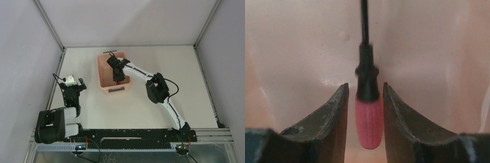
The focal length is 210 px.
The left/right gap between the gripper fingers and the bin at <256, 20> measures 7.8 cm left.
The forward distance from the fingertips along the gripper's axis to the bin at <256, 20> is 3.9 cm.
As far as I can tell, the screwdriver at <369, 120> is 14.7 cm from the camera.
